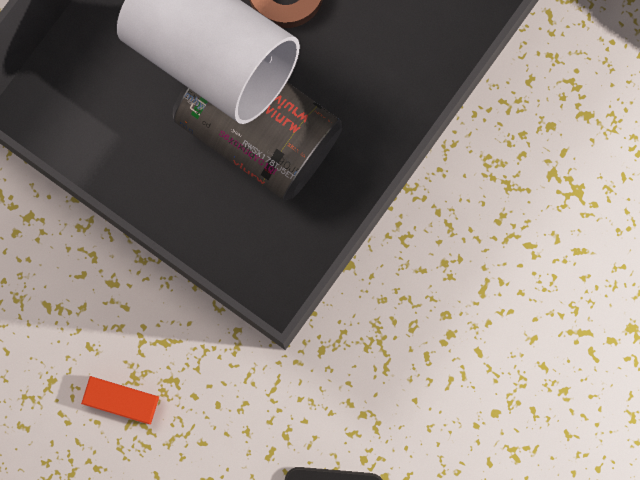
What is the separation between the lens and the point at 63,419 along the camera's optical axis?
1255mm

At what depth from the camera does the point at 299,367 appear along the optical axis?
4.137ft

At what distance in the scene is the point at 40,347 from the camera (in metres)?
1.26

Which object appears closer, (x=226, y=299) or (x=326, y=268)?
(x=226, y=299)

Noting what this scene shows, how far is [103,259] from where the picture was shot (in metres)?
1.27

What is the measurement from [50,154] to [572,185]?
405mm

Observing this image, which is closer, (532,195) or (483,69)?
(483,69)

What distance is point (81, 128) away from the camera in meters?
1.28

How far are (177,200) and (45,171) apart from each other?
144 millimetres

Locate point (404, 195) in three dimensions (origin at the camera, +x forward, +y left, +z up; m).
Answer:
(1.276, -0.065, 0.034)

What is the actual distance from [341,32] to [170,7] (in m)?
0.18

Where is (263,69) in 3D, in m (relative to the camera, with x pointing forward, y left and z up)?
(1.196, 0.041, 0.124)

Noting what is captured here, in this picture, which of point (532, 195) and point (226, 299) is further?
point (532, 195)

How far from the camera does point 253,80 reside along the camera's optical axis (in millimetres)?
1197

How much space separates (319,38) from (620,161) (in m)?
0.25

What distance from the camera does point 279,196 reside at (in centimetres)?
123.1

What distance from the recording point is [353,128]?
1278mm

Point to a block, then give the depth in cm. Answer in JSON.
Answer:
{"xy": [120, 400], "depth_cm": 124.5}
